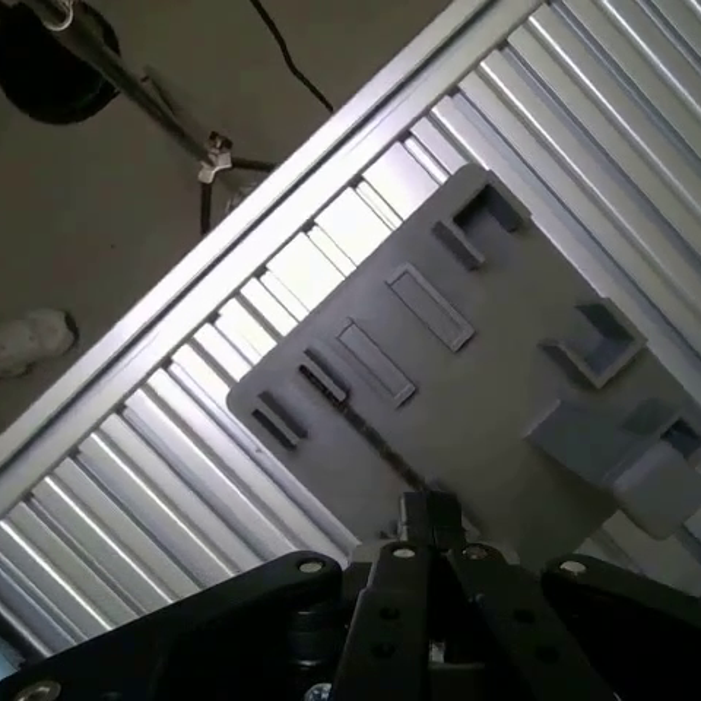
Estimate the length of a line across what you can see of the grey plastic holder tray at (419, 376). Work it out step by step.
True span ≈ 21.3 cm
Edges: (349, 279), (589, 533)
Apparent span = sqrt((589 - 349)^2 + (533 - 279)^2) = 349 px
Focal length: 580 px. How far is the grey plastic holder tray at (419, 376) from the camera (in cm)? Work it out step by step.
Distance = focal length * true span / apparent span = 580 * 21.3 / 349 = 35.4 cm
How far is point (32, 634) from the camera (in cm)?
35.6
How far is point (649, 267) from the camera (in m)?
0.350
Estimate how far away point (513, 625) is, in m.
0.087
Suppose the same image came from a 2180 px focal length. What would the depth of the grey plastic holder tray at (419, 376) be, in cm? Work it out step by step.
Distance = focal length * true span / apparent span = 2180 * 21.3 / 349 = 133.0 cm
